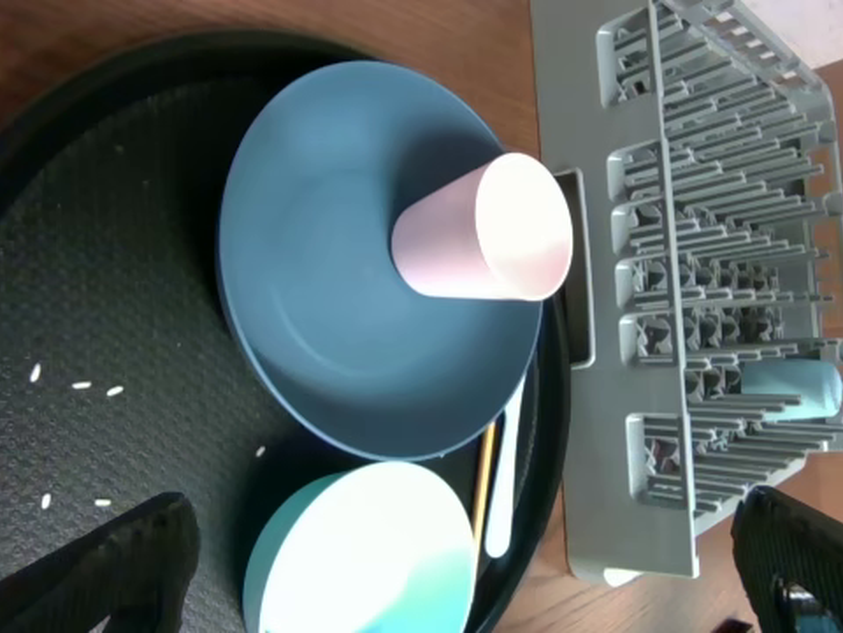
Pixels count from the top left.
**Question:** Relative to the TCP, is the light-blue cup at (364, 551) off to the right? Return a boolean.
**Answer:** false

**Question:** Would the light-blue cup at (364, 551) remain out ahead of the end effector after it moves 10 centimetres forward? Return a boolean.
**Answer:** true

